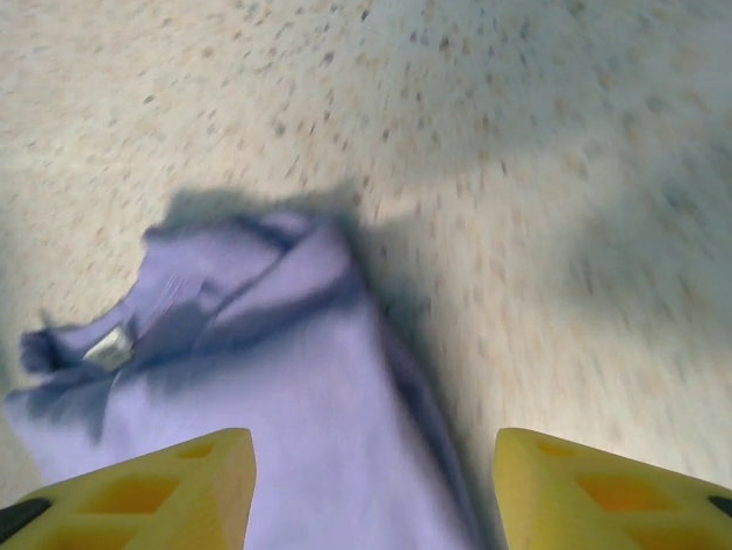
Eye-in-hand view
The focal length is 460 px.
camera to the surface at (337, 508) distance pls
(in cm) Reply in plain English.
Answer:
I'd say 14.3 cm.
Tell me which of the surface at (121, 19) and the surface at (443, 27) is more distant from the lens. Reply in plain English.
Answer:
The surface at (121, 19), I'd say.
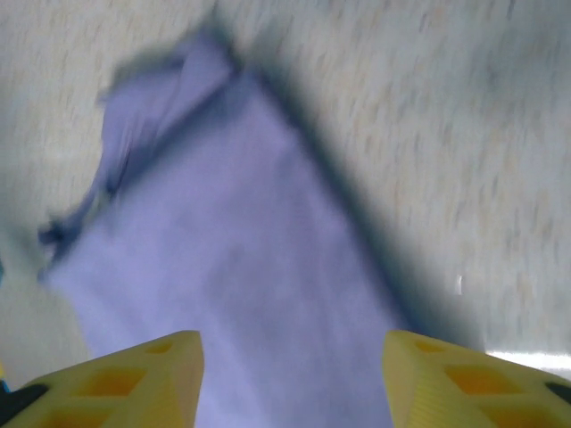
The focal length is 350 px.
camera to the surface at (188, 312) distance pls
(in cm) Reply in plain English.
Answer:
I'd say 21.4 cm.
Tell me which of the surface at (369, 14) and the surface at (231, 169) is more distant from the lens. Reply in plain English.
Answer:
The surface at (231, 169), I'd say.
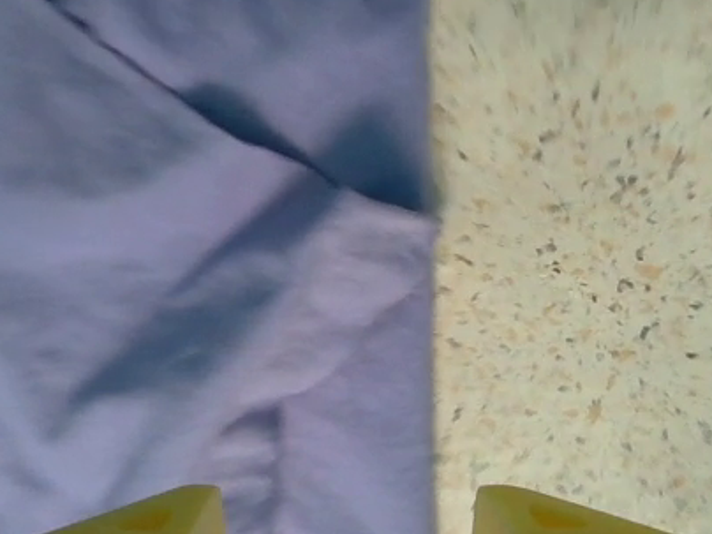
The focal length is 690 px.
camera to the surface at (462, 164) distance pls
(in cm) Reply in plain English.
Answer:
I'd say 17.0 cm.
